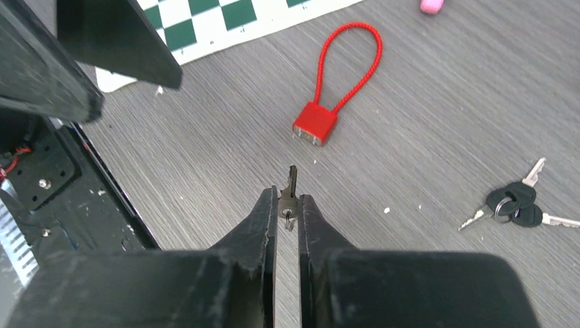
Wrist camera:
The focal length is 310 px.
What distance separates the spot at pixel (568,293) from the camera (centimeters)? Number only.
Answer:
24.2
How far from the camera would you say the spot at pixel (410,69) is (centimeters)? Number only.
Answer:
30.7
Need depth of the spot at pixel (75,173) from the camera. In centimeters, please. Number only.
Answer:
34.1
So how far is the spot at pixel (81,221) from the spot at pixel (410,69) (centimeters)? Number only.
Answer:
37.8
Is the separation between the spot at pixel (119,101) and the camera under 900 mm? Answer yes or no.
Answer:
yes
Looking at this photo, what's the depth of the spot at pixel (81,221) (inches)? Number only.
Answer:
13.1
